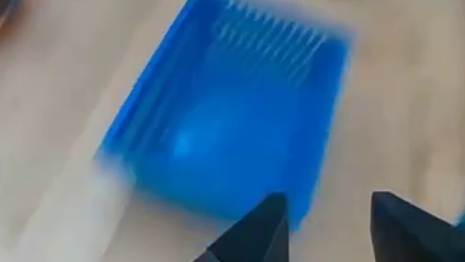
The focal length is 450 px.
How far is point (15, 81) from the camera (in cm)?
29.3
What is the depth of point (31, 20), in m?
0.32
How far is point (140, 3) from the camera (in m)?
0.36
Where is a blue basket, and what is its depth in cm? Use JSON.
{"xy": [216, 139], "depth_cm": 31.0}
